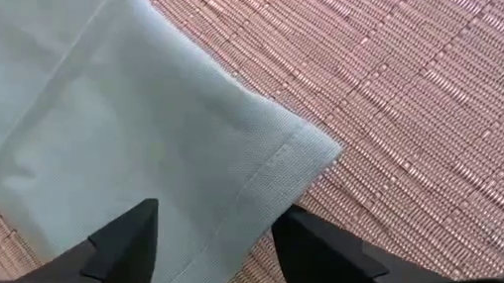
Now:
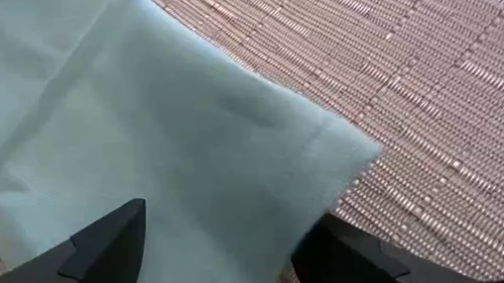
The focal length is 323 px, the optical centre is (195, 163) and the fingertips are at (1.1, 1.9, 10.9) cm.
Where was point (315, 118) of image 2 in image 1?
[288, 124]
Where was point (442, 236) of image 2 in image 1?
[386, 227]
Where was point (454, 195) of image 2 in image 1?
[401, 192]
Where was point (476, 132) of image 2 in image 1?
[428, 137]
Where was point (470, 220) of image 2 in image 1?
[410, 214]
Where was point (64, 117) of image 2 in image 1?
[66, 108]
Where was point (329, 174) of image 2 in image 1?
[297, 174]
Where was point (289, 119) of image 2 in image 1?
[265, 124]
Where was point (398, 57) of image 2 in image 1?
[369, 63]
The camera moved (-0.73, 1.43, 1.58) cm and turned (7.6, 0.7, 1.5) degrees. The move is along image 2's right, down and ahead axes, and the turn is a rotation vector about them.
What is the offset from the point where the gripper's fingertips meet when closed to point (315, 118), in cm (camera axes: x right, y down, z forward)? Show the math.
Same point in image 1: (288, 124)
Lens distortion: small
With the camera's turn undone = (288, 124) rotated by (-7.6, -0.7, -1.5) degrees = (283, 165)
Disparity in y = 165 - 118 = 47 px
Pixels from centre = 165 - 163 = 2 px
Depth = (focal length * move down - pixels from centre * move ahead) / disparity = (323 * 1.43 - 2 * 1.58) / 47 = (461.89 - 3.16) / 47 = 458.73 / 47 = 9.8 cm
Right of the camera = (x - centre x) * depth / focal length = (315 - 195) * 9.8 / 323 = 3.6 cm
Down from the camera = (y - centre y) * depth / focal length = (118 - 163) * 9.8 / 323 = -1.4 cm
Offset = (right, down, depth) - fingertips = (3.6, -1.4, 9.8) - (1.1, 1.9, 10.9) = (2.5, -3.3, -1.1) cm
Between the fingers? no
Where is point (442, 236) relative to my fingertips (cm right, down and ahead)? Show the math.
Same point in image 1: (386, 227)
Lens distortion: small
With the camera's turn undone = (386, 227) rotated by (-7.6, -0.7, -1.5) degrees = (389, 267)
Disparity in x = 389 - 442 = -53 px
Pixels from centre = 389 - 195 = 194 px
Depth = (focal length * move right - pixels from centre * move ahead) / disparity = (323 * (-0.73) - 194 * 1.58) / (-53) = (-235.79 - 306.52) / (-53) = -542.31 / (-53) = 10.2 cm
Right of the camera = (x - centre x) * depth / focal length = (442 - 195) * 10.2 / 323 = 7.8 cm
Down from the camera = (y - centre y) * depth / focal length = (236 - 163) * 10.2 / 323 = 2.3 cm
Offset = (right, down, depth) - fingertips = (7.8, 2.3, 10.2) - (1.1, 1.9, 10.9) = (6.7, 0.4, -0.7) cm
Between the fingers? no
